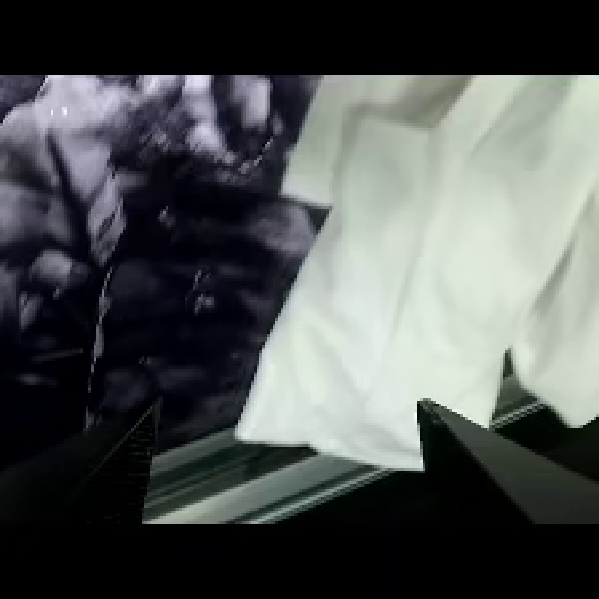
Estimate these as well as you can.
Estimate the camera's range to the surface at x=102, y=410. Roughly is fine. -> Roughly 358 mm.
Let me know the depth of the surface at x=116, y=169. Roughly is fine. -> Roughly 311 mm.
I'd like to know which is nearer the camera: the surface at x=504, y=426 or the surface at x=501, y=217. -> The surface at x=501, y=217.
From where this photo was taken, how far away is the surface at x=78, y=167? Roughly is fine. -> Roughly 305 mm.
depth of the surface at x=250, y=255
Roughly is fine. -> Roughly 352 mm.
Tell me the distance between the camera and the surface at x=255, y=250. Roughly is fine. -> Roughly 351 mm.
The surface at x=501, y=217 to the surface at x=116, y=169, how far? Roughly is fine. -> Roughly 227 mm.
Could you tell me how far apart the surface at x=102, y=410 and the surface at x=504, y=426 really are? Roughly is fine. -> Roughly 279 mm.
